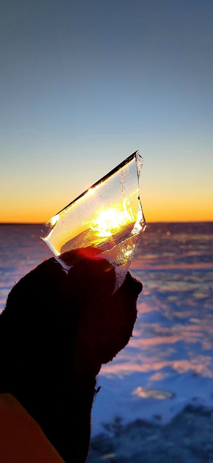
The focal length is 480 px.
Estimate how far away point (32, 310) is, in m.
0.38
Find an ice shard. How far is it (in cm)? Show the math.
Pixel: (102, 218)
Edge pixels: (61, 263), (142, 158)
Size in the image = sqrt((142 - 61)^2 + (263 - 158)^2) = 133 px
Real size ≈ 11.0 cm
Depth = focal length * real size / size in the image = 480 * 11.0 / 133 = 39.7 cm
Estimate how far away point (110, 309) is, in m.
0.39
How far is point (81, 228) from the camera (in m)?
0.41
